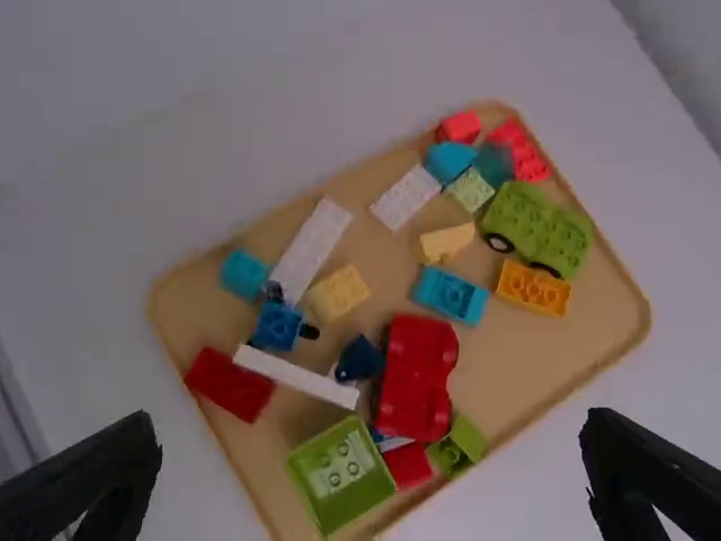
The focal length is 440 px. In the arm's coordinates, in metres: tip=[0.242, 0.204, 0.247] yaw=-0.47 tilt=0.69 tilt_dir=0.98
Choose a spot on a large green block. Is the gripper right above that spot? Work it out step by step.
Large green block: pixel (340, 472)
Spot straight below the gripper: (338, 394)
Offset right in the image ~ 0.002 m
Offset up in the image ~ -0.059 m
Image right, in the arm's axes = (cos(yaw), sin(yaw)) = (cos(-0.47), sin(-0.47)) = (0.892, -0.453)
Image up, in the arm's axes = (-sin(yaw), cos(yaw)) = (0.453, 0.892)
Move = offset right * image right + offset up * image up = 0.002 * (0.892, -0.453) + (-0.059) * (0.453, 0.892) = (-0.025, -0.054) m
New position = tip + move = (0.242, 0.204) + (-0.025, -0.054) = (0.217, 0.150) m
Distance to move = sqrt((-0.025)**2 + (-0.054)**2) = 0.060 m
Lined up (within 0.02 m)? 0.060 >= 0.02, so no
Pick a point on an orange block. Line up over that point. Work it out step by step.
Orange block: pixel (532, 290)
Spot straight below the gripper: (338, 394)
Offset right in the image ~ 0.165 m
Offset up in the image ~ 0.085 m
Image right, in the arm's axes = (cos(yaw), sin(yaw)) = (cos(-0.47), sin(-0.47)) = (0.892, -0.453)
Image up, in the arm's axes = (-sin(yaw), cos(yaw)) = (0.453, 0.892)
Move = offset right * image right + offset up * image up = 0.165 * (0.892, -0.453) + 0.085 * (0.453, 0.892) = (0.186, 0.001) m
New position = tip + move = (0.242, 0.204) + (0.186, 0.001) = (0.428, 0.205) m
Distance to move = sqrt(0.186**2 + 0.001**2) = 0.186 m
Lined up already (within 0.02 m)? 0.186 >= 0.02, so no
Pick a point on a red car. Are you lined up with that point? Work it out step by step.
Red car: pixel (417, 378)
Spot straight below the gripper: (338, 394)
Offset right in the image ~ 0.061 m
Offset up in the image ~ 0.012 m
Image right, in the arm's axes = (cos(yaw), sin(yaw)) = (cos(-0.47), sin(-0.47)) = (0.892, -0.453)
Image up, in the arm's axes = (-sin(yaw), cos(yaw)) = (0.453, 0.892)
Move = offset right * image right + offset up * image up = 0.061 * (0.892, -0.453) + 0.012 * (0.453, 0.892) = (0.060, -0.017) m
New position = tip + move = (0.242, 0.204) + (0.060, -0.017) = (0.302, 0.187) m
Distance to move = sqrt(0.060**2 + (-0.017)**2) = 0.062 m
Lined up (within 0.02 m)? 0.062 >= 0.02, so no
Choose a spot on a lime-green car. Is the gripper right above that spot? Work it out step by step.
Lime-green car: pixel (536, 230)
Spot straight below the gripper: (338, 394)
Offset right in the image ~ 0.171 m
Offset up in the image ~ 0.137 m
Image right, in the arm's axes = (cos(yaw), sin(yaw)) = (cos(-0.47), sin(-0.47)) = (0.892, -0.453)
Image up, in the arm's axes = (-sin(yaw), cos(yaw)) = (0.453, 0.892)
Move = offset right * image right + offset up * image up = 0.171 * (0.892, -0.453) + 0.137 * (0.453, 0.892) = (0.215, 0.045) m
New position = tip + move = (0.242, 0.204) + (0.215, 0.045) = (0.457, 0.249) m
Distance to move = sqrt(0.215**2 + 0.045**2) = 0.220 m
Lined up (within 0.02 m)? 0.220 >= 0.02, so no
